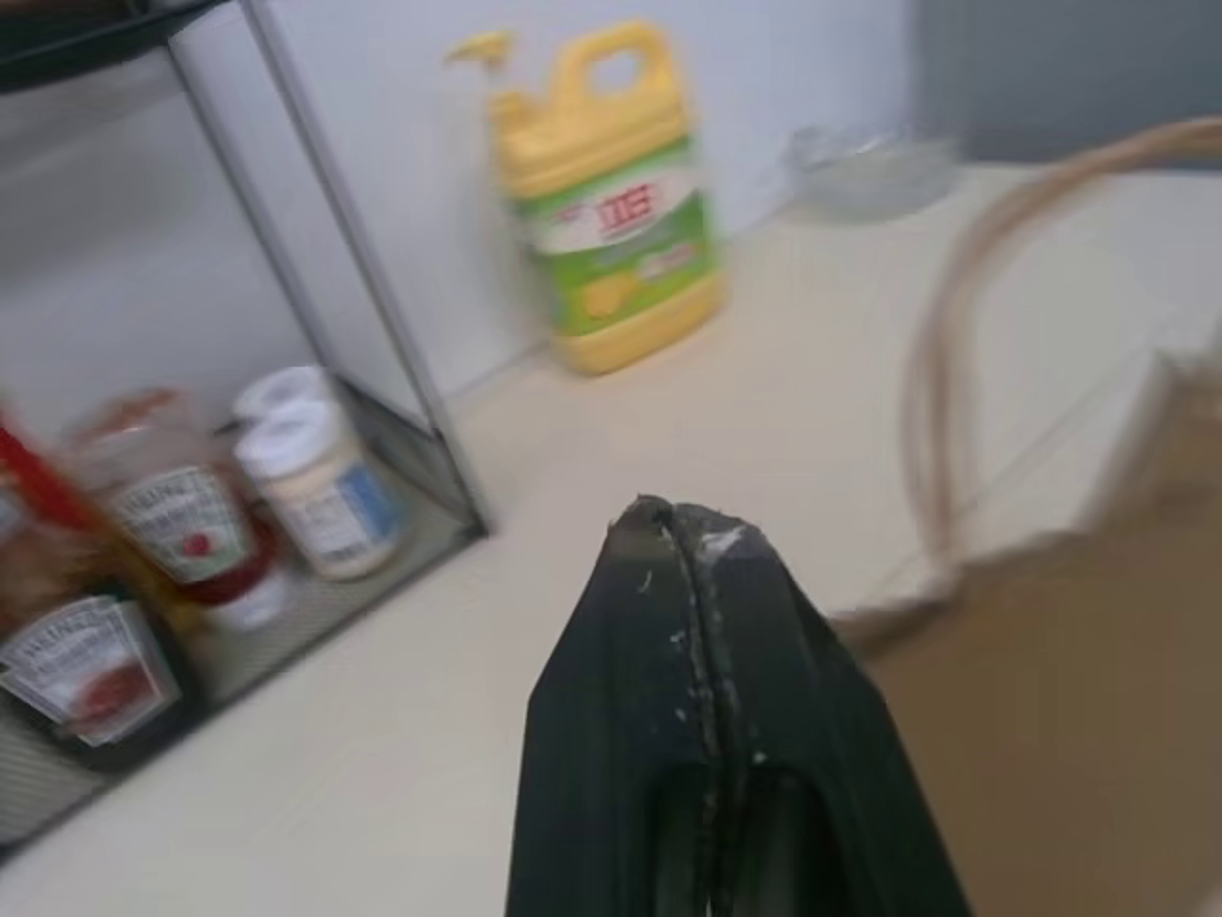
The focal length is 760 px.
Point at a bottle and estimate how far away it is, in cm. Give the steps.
Location: (600, 176)
Opposite edges: (565, 49), (658, 347)
Span in pixels = sqrt((658 - 565)**2 + (347 - 49)**2) = 312 px
True span ~ 21.8 cm
Depth = focal length * true span / span in pixels = 760 * 21.8 / 312 = 53.1 cm
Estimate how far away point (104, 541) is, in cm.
38.3
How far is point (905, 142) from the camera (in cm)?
75.5
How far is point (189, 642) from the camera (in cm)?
45.3
